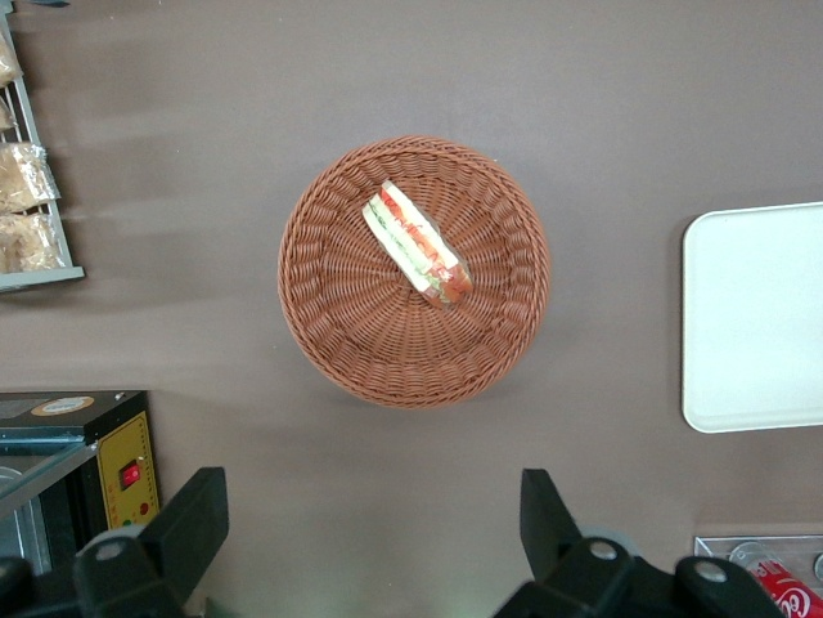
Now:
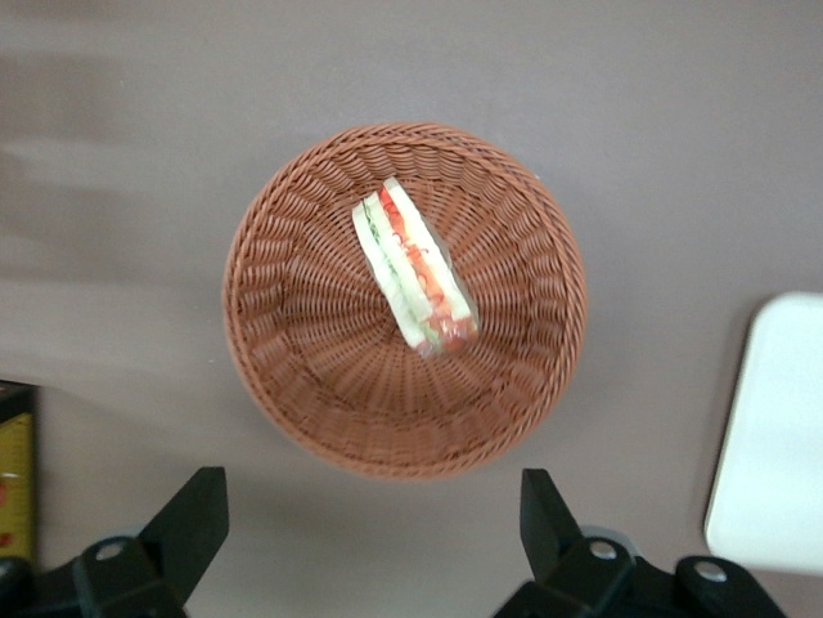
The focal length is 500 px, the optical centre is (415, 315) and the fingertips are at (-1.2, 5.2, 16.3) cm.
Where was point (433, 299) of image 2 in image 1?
[431, 257]
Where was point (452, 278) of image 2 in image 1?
[441, 240]
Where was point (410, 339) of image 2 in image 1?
[420, 287]
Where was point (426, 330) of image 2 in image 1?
[429, 278]
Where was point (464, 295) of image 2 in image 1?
[453, 252]
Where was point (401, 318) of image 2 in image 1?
[411, 274]
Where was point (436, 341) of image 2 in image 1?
[439, 287]
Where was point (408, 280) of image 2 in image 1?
[411, 248]
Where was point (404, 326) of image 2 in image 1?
[414, 279]
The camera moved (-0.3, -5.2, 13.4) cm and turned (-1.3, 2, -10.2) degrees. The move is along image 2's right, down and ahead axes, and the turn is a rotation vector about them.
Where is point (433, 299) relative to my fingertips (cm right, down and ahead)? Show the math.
In image 1: (431, 257)
Lens distortion: small
Corrected for the turn = (431, 257) rotated by (1.3, -2, 10.2) degrees = (425, 248)
Disparity in y = 248 − 299 = -51 px
Pixels from centre = 248 − 315 = -67 px
Depth = (focal length × move down − pixels from centre × move ahead) / disparity = (500 × (-5.2) − (-67) × 13.4) / (-51) = (-2600 − (-897.8)) / (-51) = -1702.2 / (-51) = 33.4 cm
Right of the camera = (x − centre x) × depth / focal length = (433 − 415) × 33.4 / 500 = 1.2 cm
Down from the camera = (y − centre y) × depth / focal length = (299 − 315) × 33.4 / 500 = -1.1 cm
From the fingertips = (right, down, depth) − fingertips = (1.2, -1.1, 33.4) − (-1.2, 5.2, 16.3) = (2.4, -6.3, 17.1) cm
Would closing now pinch that exact spot? no
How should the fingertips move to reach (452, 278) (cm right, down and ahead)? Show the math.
In image 1: (441, 240)
Lens distortion: small
Corrected for the turn = (441, 240) rotated by (1.3, -2, 10.2) degrees = (438, 233)
Disparity in y = 233 − 278 = -45 px
Pixels from centre = 233 − 315 = -82 px
Depth = (focal length × move down − pixels from centre × move ahead) / disparity = (500 × (-5.2) − (-82) × 13.4) / (-45) = (-2600 − (-1098.8)) / (-45) = -1501.2 / (-45) = 33.4 cm
Right of the camera = (x − centre x) × depth / focal length = (452 − 415) × 33.4 / 500 = 2.5 cm
Down from the camera = (y − centre y) × depth / focal length = (278 − 315) × 33.4 / 500 = -2.5 cm
From the fingertips = (right, down, depth) − fingertips = (2.5, -2.5, 33.4) − (-1.2, 5.2, 16.3) = (3.7, -7.7, 17.1) cm
Would closing now pinch that exact spot? no
